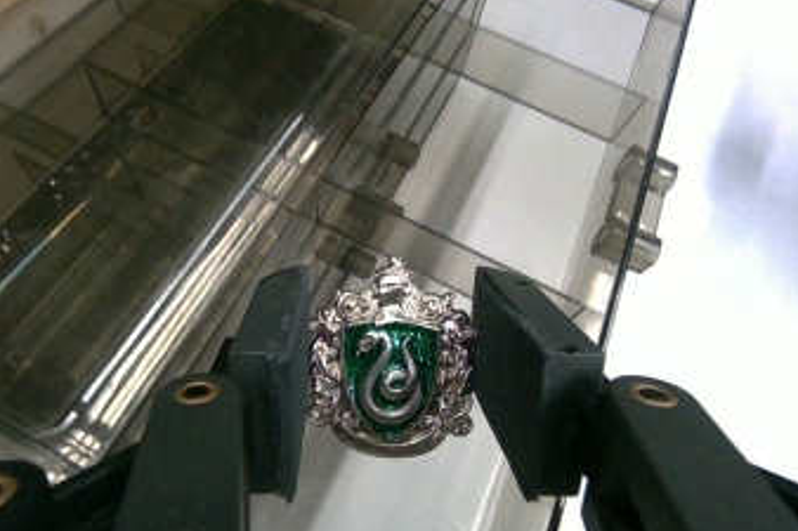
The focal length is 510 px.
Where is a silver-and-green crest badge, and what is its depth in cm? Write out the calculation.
Location: (390, 366)
Edges: (390, 454), (396, 258)
Apparent span = √((396 - 390)² + (454 - 258)²) = 196 px
Actual span ≈ 3.6 cm
Depth = focal length × actual span / apparent span = 510 × 3.6 / 196 = 9.4 cm
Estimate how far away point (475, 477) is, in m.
0.18
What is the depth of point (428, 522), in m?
0.17
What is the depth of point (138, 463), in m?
0.06
